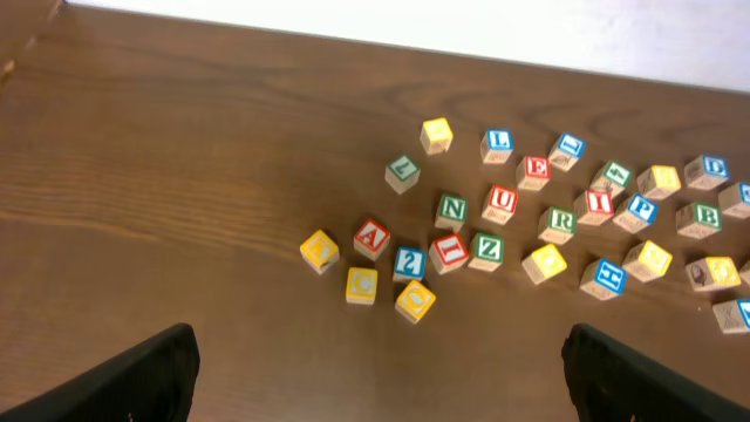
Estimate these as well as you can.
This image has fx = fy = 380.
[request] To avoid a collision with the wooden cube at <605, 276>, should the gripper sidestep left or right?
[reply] left
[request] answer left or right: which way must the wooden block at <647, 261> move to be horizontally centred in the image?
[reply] left
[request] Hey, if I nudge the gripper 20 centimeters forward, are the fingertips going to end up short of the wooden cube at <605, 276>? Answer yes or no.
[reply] Yes.
